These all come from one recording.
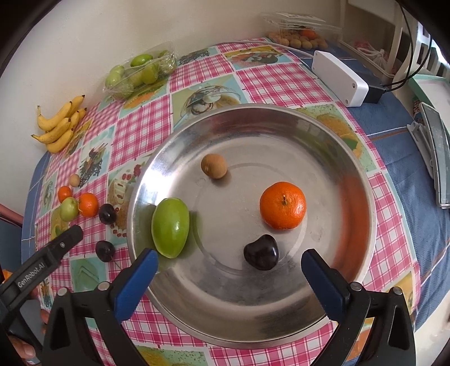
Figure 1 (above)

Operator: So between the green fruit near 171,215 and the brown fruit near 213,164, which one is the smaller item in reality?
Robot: The brown fruit.
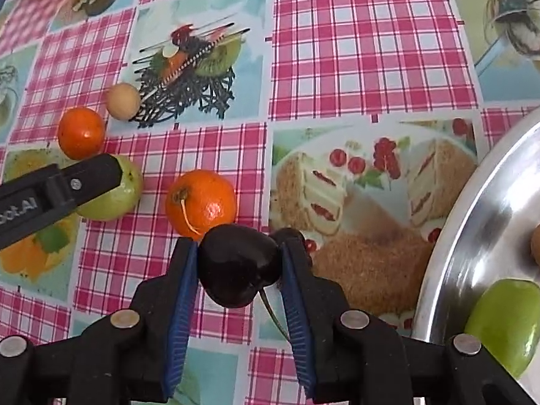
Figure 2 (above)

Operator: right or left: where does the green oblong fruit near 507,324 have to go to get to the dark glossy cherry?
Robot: Left.
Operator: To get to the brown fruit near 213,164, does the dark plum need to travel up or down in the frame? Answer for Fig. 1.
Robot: Up.
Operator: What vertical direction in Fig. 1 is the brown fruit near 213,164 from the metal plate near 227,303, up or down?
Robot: Up.
